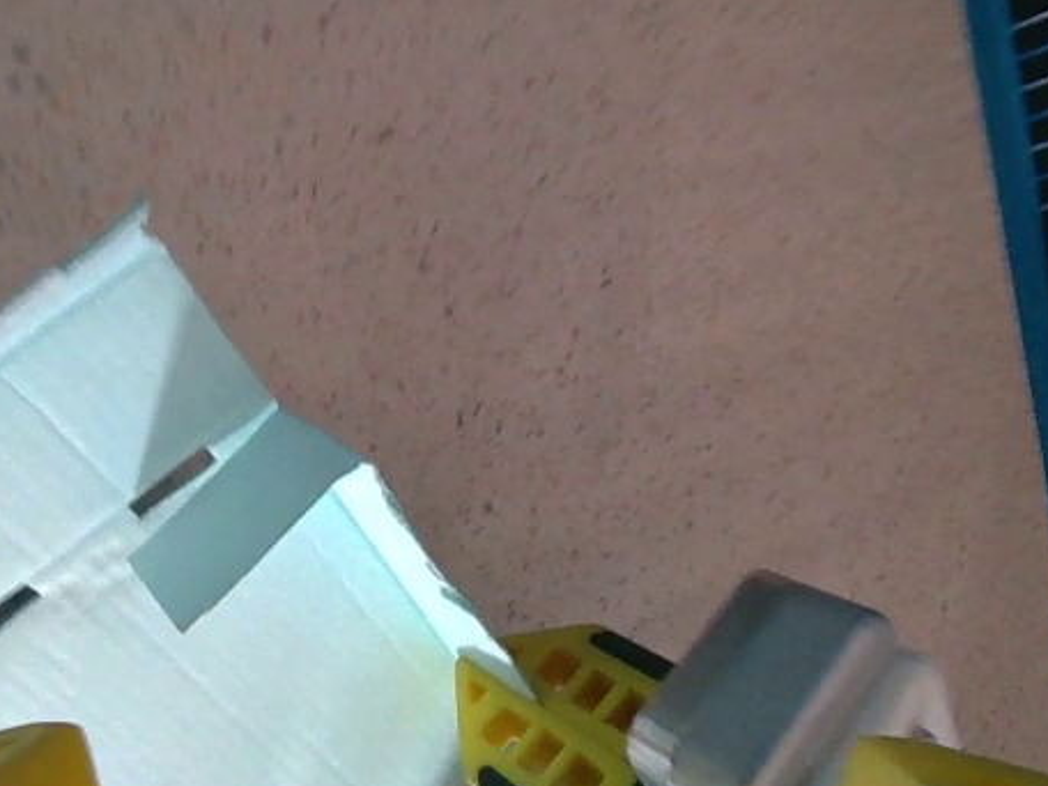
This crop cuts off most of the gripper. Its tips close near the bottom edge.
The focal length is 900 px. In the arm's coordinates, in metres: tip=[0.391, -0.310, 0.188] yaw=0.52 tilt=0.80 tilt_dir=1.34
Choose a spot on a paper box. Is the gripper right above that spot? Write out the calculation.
Paper box: pixel (93, 534)
Going straight down, the gripper lands at: (142, 645)
Error right in the image ≈ -0.013 m
Error up in the image ≈ 0.025 m
Image right, in the arm's axes = (cos(yaw), sin(yaw)) = (cos(0.52), sin(0.52)) = (0.868, 0.497)
Image up, in the arm's axes = (-sin(yaw), cos(yaw)) = (-0.497, 0.868)
Move = error right × image right + error up × image up = -0.013 × (0.868, 0.497) + 0.025 × (-0.497, 0.868) = (-0.024, 0.015) m
Goal = tip + move = (0.391, -0.310) + (-0.024, 0.015) = (0.367, -0.295) m
Distance to move = √((-0.024)² + 0.015²) = 0.028 m
Lined up (within 0.02 m)? 0.028 ≥ 0.02, so no
